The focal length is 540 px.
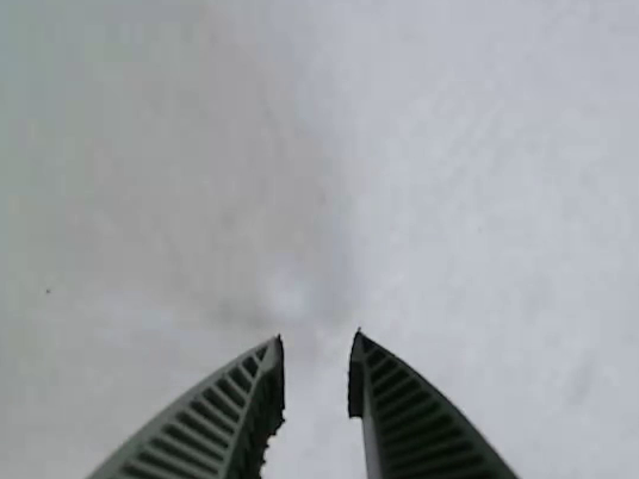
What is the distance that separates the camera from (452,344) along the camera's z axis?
14.8cm

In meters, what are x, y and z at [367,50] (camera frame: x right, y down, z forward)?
(0.012, -0.046, 0.134)

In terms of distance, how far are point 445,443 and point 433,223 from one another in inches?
2.59

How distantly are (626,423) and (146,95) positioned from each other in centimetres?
16.0

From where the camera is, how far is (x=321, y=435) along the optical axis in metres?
0.147

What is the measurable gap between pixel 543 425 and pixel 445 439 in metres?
0.080

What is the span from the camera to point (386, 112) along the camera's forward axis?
137 millimetres

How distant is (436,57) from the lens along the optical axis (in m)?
0.135

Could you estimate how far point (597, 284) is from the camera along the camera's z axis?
0.496 ft

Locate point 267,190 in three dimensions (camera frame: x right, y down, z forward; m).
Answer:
(-0.013, -0.012, 0.134)

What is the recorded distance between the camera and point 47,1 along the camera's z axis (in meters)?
0.120

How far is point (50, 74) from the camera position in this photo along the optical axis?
122 mm

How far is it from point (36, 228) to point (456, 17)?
114 mm

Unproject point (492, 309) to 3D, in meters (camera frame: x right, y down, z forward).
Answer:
(0.048, 0.019, 0.149)

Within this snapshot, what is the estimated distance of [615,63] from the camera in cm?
14.3

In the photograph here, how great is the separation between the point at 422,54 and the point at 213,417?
9.7 centimetres

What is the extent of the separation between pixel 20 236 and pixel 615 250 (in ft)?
0.507

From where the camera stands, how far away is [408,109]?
137mm
